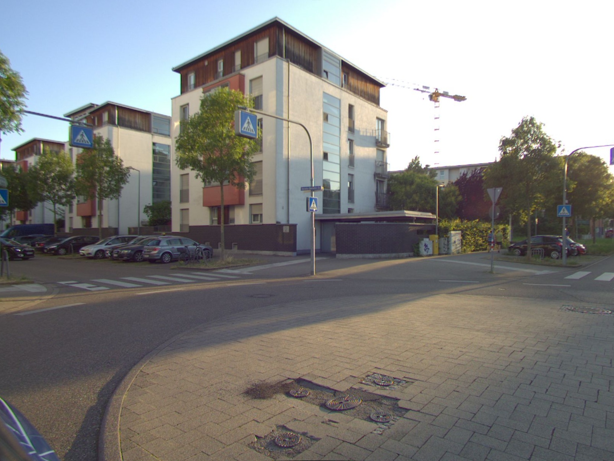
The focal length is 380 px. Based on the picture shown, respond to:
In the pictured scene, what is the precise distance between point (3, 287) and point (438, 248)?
71.2 feet

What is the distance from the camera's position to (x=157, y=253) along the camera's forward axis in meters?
21.5

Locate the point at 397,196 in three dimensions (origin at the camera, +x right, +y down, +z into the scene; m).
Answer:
(8.01, -2.89, 33.39)

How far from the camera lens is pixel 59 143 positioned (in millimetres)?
59688

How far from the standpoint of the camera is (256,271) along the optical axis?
17908mm

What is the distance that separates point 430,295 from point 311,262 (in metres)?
10.2

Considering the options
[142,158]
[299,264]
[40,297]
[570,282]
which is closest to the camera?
[40,297]

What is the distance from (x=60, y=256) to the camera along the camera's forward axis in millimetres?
30911

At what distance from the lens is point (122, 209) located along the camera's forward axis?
41971mm

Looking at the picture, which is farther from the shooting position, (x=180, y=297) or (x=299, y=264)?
(x=299, y=264)

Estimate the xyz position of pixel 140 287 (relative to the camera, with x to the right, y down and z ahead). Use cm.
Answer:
(-530, 176, 1239)

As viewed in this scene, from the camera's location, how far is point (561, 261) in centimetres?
2129

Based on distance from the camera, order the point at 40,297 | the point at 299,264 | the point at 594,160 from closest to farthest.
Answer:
the point at 40,297 → the point at 299,264 → the point at 594,160

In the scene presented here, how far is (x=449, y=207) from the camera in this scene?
31.9 m

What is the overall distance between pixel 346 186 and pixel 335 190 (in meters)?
1.06

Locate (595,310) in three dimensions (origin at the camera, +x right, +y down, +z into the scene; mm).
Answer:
(6363, 1707, 8265)

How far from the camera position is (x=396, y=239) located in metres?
21.9

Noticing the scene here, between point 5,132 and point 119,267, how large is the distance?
10560 millimetres

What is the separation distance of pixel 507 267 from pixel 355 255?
7.79 meters

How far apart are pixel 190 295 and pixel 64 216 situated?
155 ft

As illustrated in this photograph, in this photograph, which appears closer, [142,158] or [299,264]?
[299,264]

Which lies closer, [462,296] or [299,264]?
[462,296]

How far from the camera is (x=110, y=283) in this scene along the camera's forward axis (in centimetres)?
1346
